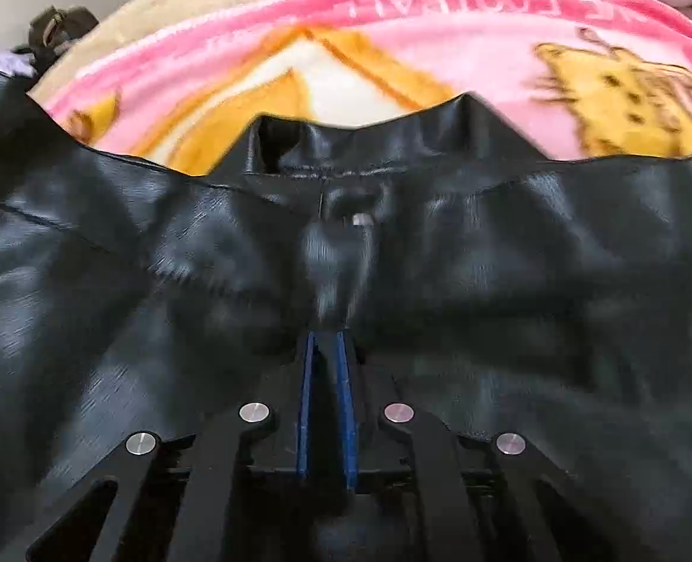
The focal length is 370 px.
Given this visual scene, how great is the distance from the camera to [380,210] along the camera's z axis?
0.14 meters

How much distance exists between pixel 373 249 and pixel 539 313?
0.214ft

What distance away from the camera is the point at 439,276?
0.405ft

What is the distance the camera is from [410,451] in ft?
0.22

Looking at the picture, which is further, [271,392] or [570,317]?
[570,317]

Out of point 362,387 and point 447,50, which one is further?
point 447,50

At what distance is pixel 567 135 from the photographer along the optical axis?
0.17 meters

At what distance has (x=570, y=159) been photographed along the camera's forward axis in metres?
0.17

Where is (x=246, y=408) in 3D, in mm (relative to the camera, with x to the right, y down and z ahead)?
(-22, 30, 78)

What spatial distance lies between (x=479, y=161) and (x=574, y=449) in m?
0.11

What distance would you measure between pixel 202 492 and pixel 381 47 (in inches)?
12.08

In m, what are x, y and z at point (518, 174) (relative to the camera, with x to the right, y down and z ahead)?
(0.065, -0.039, 0.121)

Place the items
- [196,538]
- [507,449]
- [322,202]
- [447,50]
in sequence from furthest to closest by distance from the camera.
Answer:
1. [447,50]
2. [322,202]
3. [507,449]
4. [196,538]

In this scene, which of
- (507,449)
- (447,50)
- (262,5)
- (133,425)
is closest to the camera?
(507,449)

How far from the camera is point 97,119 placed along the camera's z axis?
284 mm

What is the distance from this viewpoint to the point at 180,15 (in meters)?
0.53

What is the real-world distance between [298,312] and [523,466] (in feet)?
0.31

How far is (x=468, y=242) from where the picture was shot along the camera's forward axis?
12.1 cm

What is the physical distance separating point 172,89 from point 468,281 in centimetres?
32.0

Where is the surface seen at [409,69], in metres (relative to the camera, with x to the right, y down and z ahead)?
(0.049, -0.154, 0.232)

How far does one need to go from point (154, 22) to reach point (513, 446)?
893 mm

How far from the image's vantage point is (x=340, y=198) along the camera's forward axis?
151 millimetres

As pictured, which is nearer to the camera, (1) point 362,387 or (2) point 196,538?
(2) point 196,538
